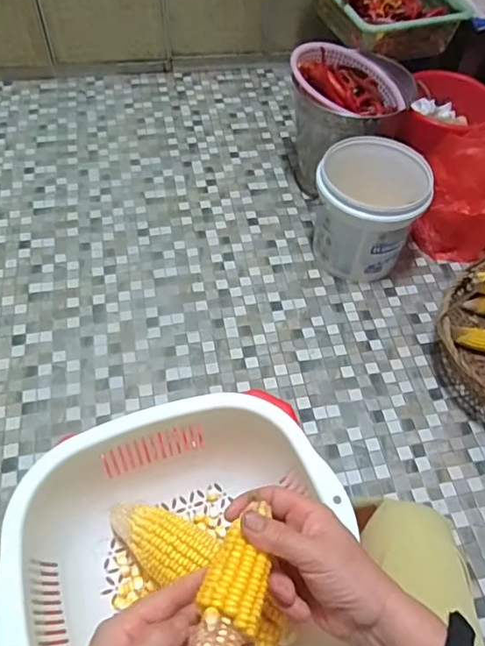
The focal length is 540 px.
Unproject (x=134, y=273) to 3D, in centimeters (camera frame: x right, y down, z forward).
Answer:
(-26.1, -12.2, 132.8)

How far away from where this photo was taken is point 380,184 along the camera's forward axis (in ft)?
4.015

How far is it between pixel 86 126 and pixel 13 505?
4.634 feet

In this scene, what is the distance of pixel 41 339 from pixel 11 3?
0.998 meters

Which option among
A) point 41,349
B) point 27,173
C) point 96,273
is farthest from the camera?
point 27,173

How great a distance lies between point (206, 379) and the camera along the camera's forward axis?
3.855ft

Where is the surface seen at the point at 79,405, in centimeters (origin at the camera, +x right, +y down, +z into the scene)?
(-33.5, 17.0, 113.0)

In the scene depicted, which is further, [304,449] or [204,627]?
[304,449]

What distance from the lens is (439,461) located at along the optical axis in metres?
1.084

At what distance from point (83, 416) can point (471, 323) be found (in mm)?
899

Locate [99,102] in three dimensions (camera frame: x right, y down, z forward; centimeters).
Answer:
(-43.7, -67.6, 168.2)

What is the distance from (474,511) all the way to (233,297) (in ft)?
2.275

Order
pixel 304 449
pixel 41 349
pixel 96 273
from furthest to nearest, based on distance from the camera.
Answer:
pixel 96 273 → pixel 41 349 → pixel 304 449

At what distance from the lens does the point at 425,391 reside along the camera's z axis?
118.1 cm

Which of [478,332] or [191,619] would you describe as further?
[478,332]

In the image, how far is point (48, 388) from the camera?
1.147 metres

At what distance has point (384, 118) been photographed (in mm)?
1266

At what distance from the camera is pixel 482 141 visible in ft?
4.046

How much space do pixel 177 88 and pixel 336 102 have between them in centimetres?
68.8

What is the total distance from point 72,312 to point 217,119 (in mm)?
799

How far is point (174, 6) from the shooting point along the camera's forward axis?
5.339ft

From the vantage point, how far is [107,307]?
4.171ft

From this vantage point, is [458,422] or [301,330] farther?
[301,330]
